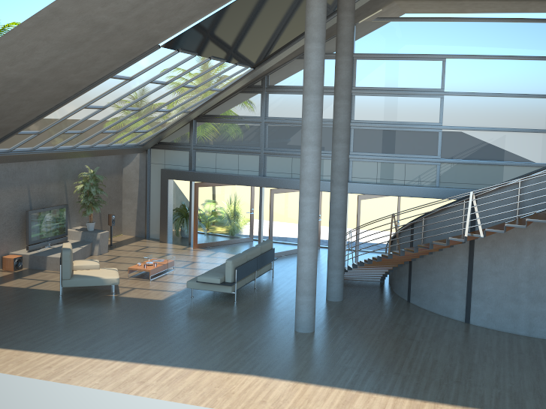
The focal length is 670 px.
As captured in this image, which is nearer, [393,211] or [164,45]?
[164,45]

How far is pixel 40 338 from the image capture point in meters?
11.9

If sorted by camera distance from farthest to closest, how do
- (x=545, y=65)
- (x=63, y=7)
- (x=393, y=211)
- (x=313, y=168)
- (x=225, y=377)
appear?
(x=393, y=211), (x=545, y=65), (x=313, y=168), (x=225, y=377), (x=63, y=7)

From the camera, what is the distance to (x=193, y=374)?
10.4m

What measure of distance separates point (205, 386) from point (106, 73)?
21.2 feet

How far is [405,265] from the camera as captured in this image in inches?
582

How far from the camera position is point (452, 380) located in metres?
10.2

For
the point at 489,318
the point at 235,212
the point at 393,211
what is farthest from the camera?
the point at 235,212

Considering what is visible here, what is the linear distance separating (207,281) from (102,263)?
465 centimetres

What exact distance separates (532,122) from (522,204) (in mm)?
5488

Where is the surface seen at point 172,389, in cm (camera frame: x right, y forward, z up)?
(-144, 978, -266)

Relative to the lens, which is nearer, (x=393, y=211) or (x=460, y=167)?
(x=460, y=167)

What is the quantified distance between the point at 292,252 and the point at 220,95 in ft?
16.4

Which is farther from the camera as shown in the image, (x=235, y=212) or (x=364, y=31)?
(x=235, y=212)

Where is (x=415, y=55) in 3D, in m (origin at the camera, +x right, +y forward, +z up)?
(3.76, 17.29, 3.94)

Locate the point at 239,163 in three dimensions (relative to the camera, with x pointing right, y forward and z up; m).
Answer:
(-0.96, 19.50, 1.19)

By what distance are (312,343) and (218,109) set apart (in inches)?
383

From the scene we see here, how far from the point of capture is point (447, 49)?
17141 mm

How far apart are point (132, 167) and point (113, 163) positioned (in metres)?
0.65

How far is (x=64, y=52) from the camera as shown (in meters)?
11.2

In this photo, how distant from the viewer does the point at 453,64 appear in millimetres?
17125

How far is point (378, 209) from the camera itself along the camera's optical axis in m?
18.6

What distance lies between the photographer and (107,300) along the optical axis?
562 inches
